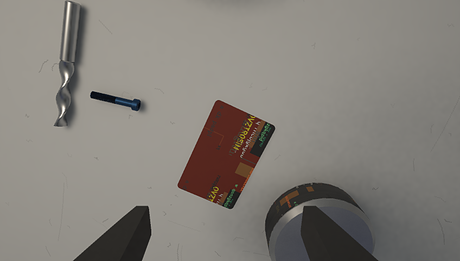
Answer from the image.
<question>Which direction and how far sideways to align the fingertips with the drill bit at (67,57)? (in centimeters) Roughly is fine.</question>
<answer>12 cm to the left</answer>
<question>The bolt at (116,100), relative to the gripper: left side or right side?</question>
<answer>Left</answer>
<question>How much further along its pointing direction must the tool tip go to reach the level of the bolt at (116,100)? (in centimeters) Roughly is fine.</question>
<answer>Roughly 9 cm</answer>
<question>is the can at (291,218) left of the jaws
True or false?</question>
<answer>False</answer>
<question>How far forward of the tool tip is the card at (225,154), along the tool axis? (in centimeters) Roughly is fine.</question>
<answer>Roughly 9 cm</answer>
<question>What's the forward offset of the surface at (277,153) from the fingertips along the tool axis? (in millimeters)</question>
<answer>Roughly 92 mm</answer>
